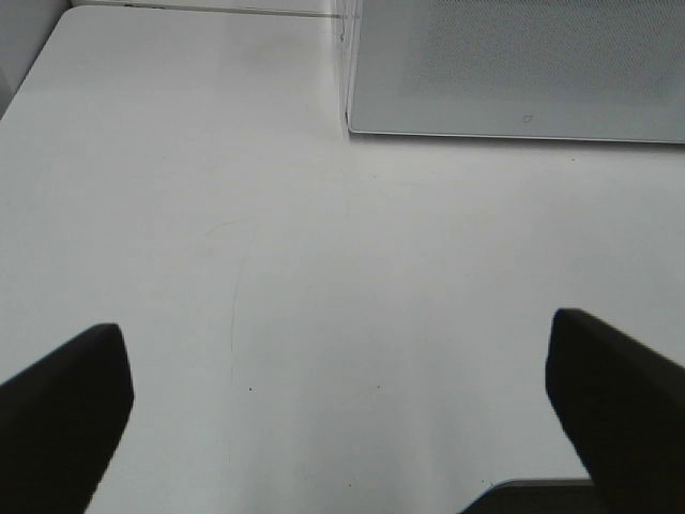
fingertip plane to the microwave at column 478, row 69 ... 40 cm
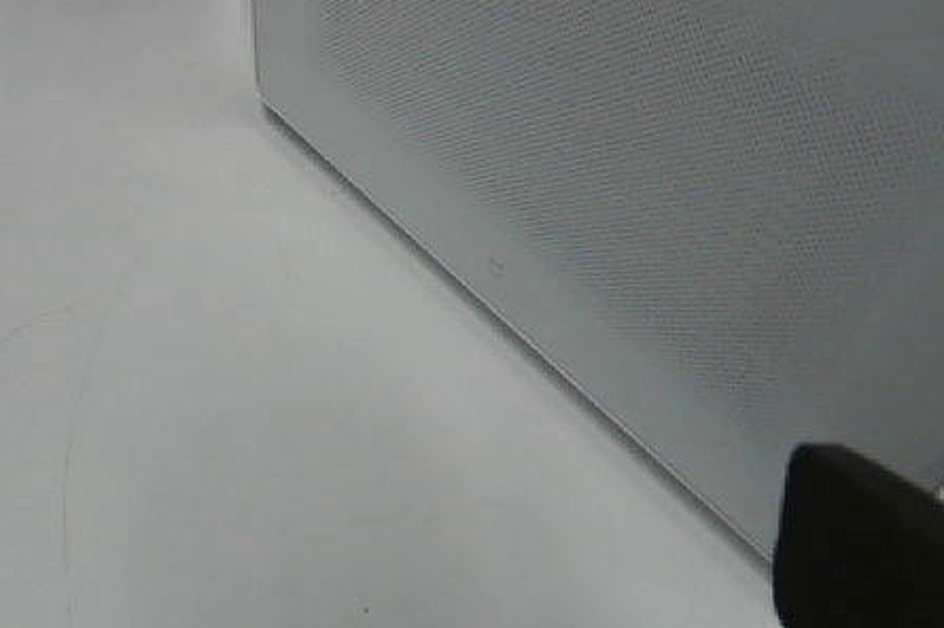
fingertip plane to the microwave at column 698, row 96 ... 21 cm
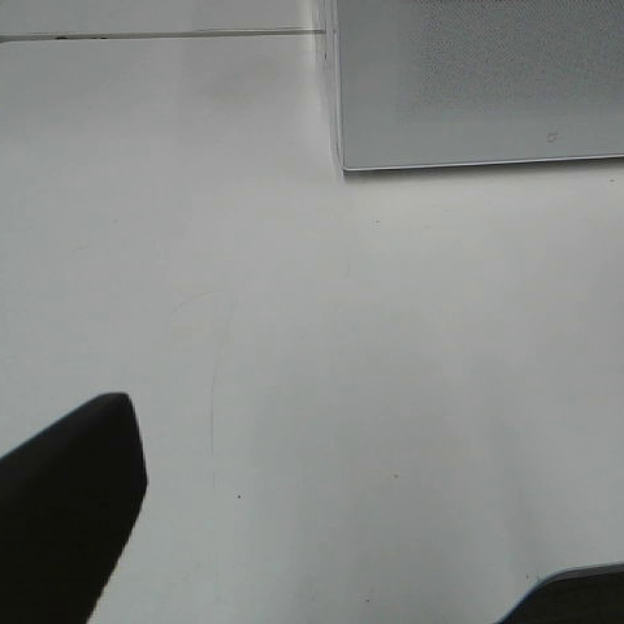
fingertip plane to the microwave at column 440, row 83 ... 41 cm
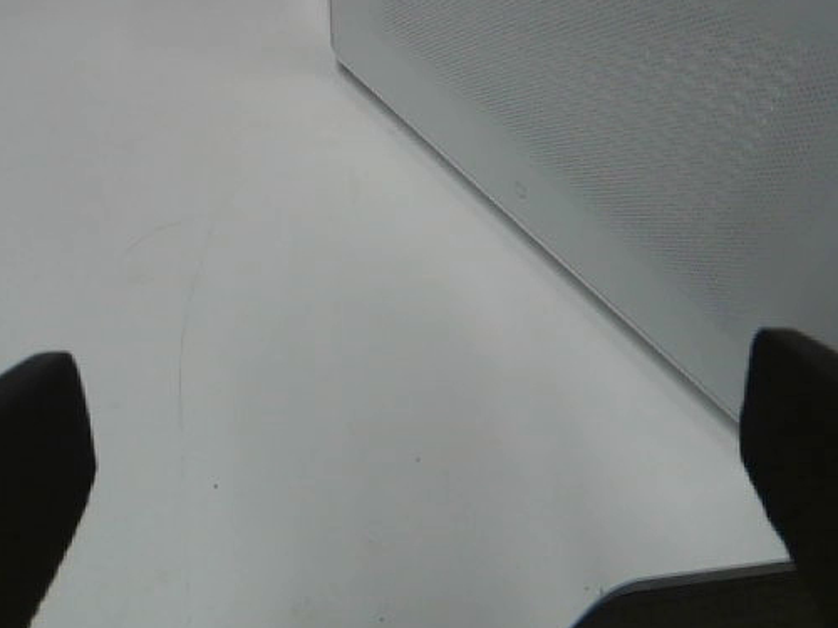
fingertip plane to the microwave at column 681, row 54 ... 21 cm
